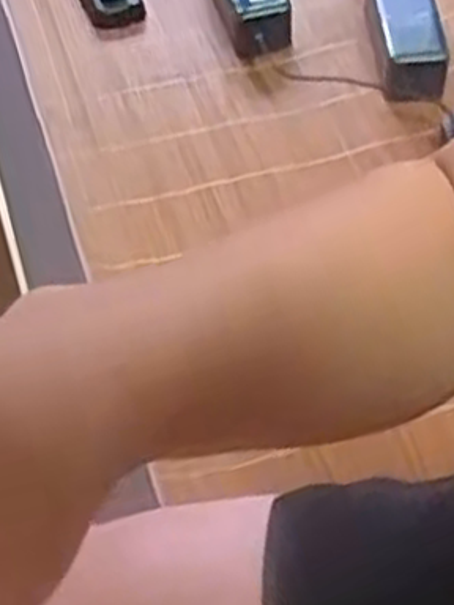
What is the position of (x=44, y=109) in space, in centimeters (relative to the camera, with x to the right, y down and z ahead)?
(-15.3, -16.2, 91.2)

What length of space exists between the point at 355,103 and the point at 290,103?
5.6 cm

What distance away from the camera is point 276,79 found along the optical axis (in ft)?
3.093

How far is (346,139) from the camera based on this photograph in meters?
0.936

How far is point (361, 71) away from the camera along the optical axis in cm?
95.3

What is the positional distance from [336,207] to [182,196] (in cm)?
50.7

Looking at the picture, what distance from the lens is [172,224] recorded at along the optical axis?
86.5 cm

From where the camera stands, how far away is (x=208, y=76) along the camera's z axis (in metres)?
0.944

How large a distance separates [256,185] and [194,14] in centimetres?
20.7

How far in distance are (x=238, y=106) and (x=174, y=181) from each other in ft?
0.323

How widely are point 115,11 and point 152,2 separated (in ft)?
0.112

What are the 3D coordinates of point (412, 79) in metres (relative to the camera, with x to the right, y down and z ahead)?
(0.155, -0.186, 0.899)

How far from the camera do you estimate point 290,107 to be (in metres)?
0.931

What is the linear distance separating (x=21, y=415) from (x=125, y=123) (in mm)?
725

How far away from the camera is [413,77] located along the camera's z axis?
89.9cm

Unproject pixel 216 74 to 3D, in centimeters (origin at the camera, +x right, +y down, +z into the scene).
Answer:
(-0.9, -19.9, 94.4)

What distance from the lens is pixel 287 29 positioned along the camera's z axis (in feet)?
3.092

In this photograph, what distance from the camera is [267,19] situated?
93.7 centimetres
